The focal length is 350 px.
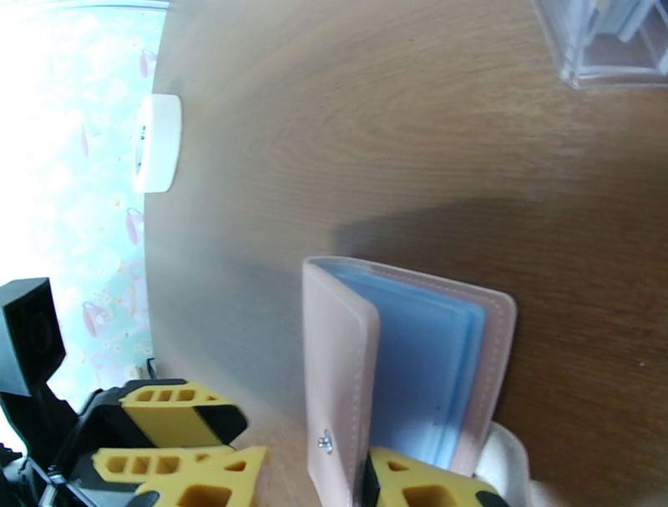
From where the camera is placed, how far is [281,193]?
177 mm

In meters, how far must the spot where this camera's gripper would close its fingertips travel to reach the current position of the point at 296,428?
0.113

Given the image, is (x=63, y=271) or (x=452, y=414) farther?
(x=63, y=271)

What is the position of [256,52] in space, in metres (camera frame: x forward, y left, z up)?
(0.186, 0.046, 0.143)

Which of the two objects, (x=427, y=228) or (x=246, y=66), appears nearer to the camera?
(x=427, y=228)

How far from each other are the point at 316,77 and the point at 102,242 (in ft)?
1.735

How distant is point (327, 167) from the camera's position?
0.147m

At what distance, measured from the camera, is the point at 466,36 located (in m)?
0.086

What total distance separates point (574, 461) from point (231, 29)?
1.065 feet

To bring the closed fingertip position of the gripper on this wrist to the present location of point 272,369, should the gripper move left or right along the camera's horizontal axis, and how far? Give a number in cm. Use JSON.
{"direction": "left", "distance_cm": 3.6}

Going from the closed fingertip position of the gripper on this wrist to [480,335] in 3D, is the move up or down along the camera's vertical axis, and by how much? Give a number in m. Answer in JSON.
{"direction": "up", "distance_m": 0.031}

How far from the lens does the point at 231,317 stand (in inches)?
9.64

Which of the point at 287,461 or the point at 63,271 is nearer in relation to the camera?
the point at 287,461

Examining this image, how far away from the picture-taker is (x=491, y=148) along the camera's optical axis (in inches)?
3.52

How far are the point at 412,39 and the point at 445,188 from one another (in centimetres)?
5.9

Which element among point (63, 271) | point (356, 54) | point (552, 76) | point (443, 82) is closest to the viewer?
point (552, 76)

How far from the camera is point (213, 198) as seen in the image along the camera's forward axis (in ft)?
0.826

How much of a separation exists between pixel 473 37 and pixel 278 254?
141 millimetres

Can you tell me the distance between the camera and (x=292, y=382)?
0.189 meters

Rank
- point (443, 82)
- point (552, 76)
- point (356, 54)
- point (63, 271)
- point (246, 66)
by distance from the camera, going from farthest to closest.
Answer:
point (63, 271)
point (246, 66)
point (356, 54)
point (443, 82)
point (552, 76)

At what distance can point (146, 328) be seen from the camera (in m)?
0.583

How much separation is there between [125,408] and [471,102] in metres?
0.193

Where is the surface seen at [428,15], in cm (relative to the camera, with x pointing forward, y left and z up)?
(9.4, -3.6, 9.3)

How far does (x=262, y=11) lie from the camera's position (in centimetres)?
17.8

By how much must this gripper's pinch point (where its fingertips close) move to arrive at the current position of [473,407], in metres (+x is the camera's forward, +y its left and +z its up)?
(0.008, -0.043, 0.008)

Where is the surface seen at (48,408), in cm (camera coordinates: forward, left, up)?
(11.1, 13.0, -6.1)

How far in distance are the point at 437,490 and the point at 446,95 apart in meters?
0.113
